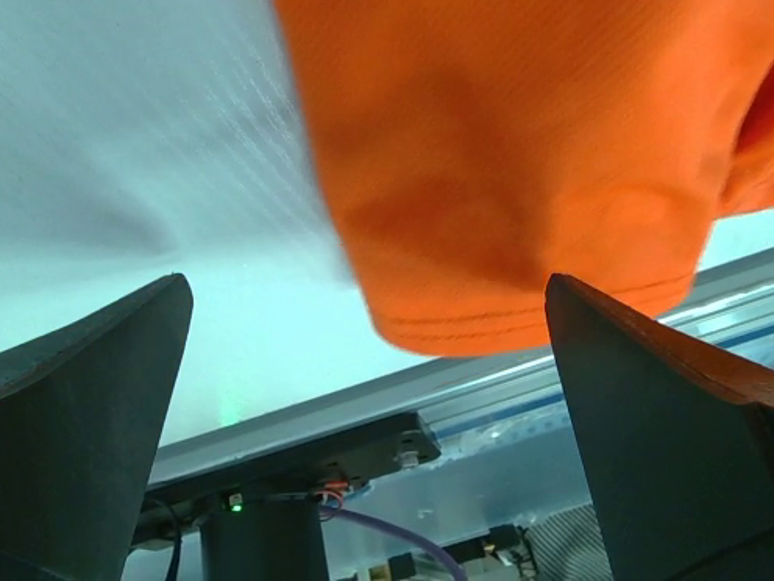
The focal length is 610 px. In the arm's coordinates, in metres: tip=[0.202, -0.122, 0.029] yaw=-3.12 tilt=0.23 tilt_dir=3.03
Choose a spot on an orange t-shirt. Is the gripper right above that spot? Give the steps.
Orange t-shirt: pixel (581, 46)
Spot straight below the gripper: (327, 225)
Error right in the image ≈ 0.048 m
Error up in the image ≈ 0.059 m
Image right, in the arm's axes = (cos(yaw), sin(yaw)) = (cos(-3.12), sin(-3.12)) = (-1.000, -0.022)
Image up, in the arm's axes = (-sin(yaw), cos(yaw)) = (0.022, -1.000)
Move = error right × image right + error up × image up = 0.048 × (-1.000, -0.022) + 0.059 × (0.022, -1.000) = (-0.047, -0.060) m
New position = tip + move = (0.202, -0.122) + (-0.047, -0.060) = (0.155, -0.182) m
Distance to move = √((-0.047)² + (-0.060)²) = 0.076 m
Lined up (within 0.02 m)? 0.076 ≥ 0.02, so no
